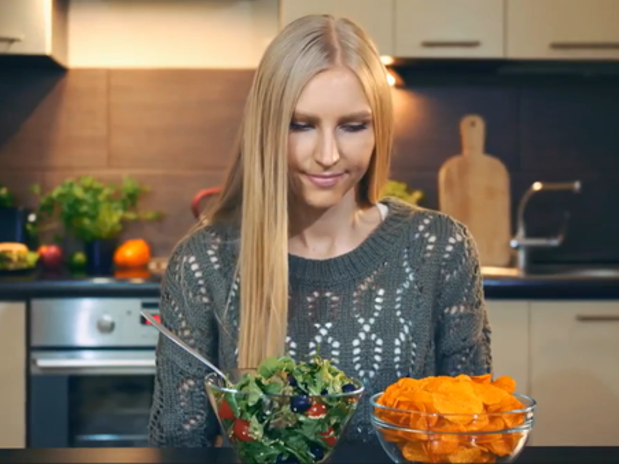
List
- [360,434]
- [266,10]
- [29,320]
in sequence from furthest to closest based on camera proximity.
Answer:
[266,10]
[29,320]
[360,434]

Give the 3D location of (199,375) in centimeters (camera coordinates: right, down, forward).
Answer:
(-15, 20, 132)

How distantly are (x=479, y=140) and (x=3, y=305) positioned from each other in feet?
4.61

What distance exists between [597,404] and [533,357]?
211 millimetres

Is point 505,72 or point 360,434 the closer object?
point 360,434

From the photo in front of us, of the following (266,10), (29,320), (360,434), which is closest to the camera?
(360,434)

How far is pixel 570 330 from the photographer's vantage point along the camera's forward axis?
2.45m

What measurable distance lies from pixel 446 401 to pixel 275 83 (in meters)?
0.59

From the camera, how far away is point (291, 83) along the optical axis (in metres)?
1.27

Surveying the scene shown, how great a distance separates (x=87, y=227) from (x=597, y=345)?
1.43 m

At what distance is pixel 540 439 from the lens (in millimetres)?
2482

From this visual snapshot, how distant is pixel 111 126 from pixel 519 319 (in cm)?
136

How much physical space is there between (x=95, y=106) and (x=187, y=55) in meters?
0.32

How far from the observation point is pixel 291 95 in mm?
1260

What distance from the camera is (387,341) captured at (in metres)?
1.43

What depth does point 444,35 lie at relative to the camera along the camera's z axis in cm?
266

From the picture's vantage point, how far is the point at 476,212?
280 cm

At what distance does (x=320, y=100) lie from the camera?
1270 millimetres

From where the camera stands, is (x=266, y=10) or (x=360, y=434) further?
(x=266, y=10)

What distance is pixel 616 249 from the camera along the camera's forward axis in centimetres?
301

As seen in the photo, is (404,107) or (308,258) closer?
(308,258)

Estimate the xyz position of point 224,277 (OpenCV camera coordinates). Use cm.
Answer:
(-13, 7, 144)

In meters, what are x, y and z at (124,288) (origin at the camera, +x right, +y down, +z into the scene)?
(-0.46, 0.14, 2.42)
